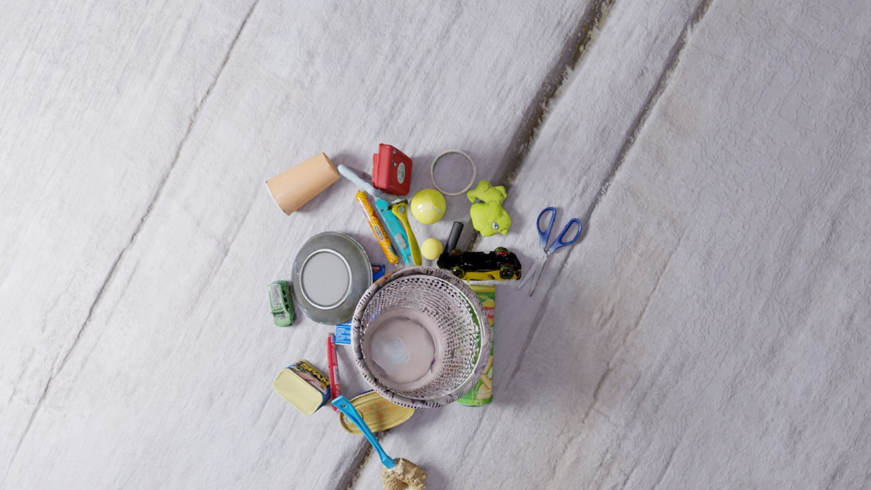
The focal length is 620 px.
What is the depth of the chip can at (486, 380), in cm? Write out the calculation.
Edges: (487, 285), (474, 406)
Real size across the view ≈ 22.2 cm
Size in the image = √((487 - 474)² + (406 - 285)²) = 122 px
Depth = focal length · real size / size in the image = 620 · 22.2 / 122 = 112.8 cm
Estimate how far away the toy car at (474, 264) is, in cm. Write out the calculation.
Edges: (438, 266), (520, 262)
Real size across the view ≈ 14.9 cm
Size in the image = √((520 - 438)² + (266 - 262)²) = 82 px
Depth = focal length · real size / size in the image = 620 · 14.9 / 82 = 112.7 cm
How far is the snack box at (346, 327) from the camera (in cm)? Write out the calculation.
Edges: (378, 264), (338, 344)
Real size across the view ≈ 16.9 cm
Size in the image = √((378 - 338)² + (344 - 264)²) = 89 px
Depth = focal length · real size / size in the image = 620 · 16.9 / 89 = 117.7 cm
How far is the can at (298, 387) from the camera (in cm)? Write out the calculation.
Edges: (283, 369), (326, 404)
Real size across the view ≈ 10.4 cm
Size in the image = √((326 - 283)² + (404 - 369)²) = 55 px
Depth = focal length · real size / size in the image = 620 · 10.4 / 55 = 117.2 cm
